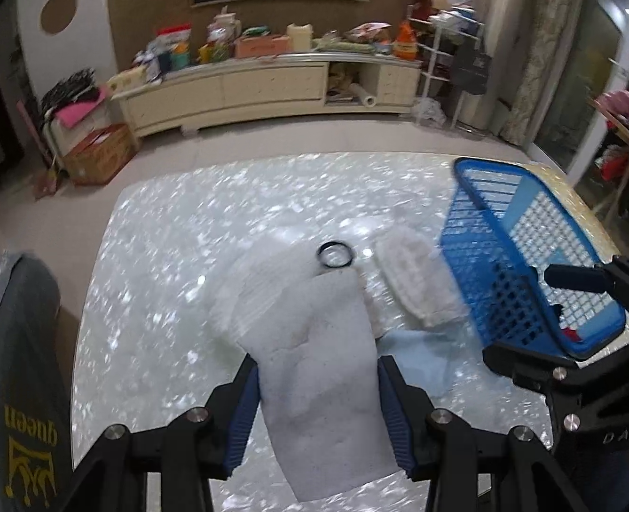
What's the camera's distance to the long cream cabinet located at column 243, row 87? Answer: The long cream cabinet located at column 243, row 87 sits about 1.29 metres away.
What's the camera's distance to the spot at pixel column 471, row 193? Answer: The spot at pixel column 471, row 193 sits about 0.27 metres away.
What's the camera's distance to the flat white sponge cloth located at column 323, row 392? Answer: The flat white sponge cloth located at column 323, row 392 sits about 0.12 metres away.
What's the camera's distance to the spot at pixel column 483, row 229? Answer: The spot at pixel column 483, row 229 sits about 0.27 metres away.
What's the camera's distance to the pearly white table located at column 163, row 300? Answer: The pearly white table located at column 163, row 300 sits about 0.32 metres away.
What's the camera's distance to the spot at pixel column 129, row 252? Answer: The spot at pixel column 129, row 252 sits about 0.36 metres away.
